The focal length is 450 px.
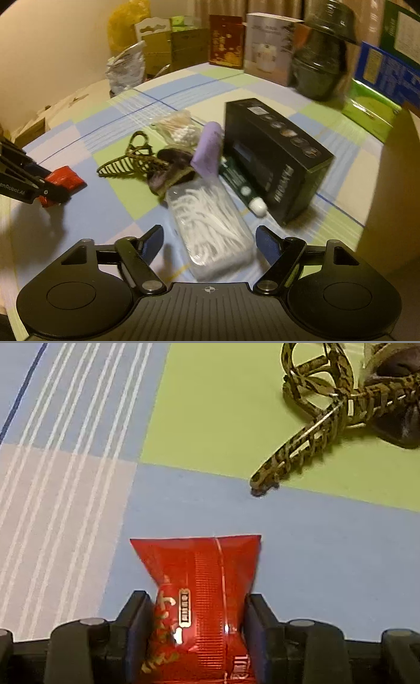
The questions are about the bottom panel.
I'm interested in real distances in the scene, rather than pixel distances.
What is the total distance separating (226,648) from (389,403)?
0.446 ft

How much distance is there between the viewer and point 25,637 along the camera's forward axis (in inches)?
6.60

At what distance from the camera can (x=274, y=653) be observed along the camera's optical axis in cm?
10.3

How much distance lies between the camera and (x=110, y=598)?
176 millimetres

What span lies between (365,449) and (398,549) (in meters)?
0.05

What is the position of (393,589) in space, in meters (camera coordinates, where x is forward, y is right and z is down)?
(0.182, 0.080, 0.034)

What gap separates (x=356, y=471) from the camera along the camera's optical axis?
20.4 centimetres

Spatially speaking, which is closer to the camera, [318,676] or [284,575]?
[318,676]

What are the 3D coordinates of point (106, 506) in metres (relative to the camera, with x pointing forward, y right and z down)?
(0.193, -0.045, -0.003)

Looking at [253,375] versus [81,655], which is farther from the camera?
[253,375]

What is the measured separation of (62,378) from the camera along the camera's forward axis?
221 millimetres

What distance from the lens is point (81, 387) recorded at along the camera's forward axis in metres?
0.22

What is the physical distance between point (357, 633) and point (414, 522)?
61mm

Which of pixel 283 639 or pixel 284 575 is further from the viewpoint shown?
pixel 284 575

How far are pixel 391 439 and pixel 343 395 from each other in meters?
0.04

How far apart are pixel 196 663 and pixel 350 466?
122 mm

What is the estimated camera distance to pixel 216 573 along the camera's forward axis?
0.490 ft

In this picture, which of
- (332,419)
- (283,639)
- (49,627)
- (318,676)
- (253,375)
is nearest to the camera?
(318,676)

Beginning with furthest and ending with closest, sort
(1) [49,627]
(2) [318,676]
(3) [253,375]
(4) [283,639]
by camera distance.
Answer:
1. (3) [253,375]
2. (1) [49,627]
3. (4) [283,639]
4. (2) [318,676]

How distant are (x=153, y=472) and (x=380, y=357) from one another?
122mm

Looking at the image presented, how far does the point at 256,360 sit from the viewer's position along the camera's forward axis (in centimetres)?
22.9

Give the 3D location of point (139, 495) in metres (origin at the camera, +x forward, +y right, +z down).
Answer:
(0.195, -0.031, -0.008)

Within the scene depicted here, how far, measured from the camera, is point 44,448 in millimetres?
203
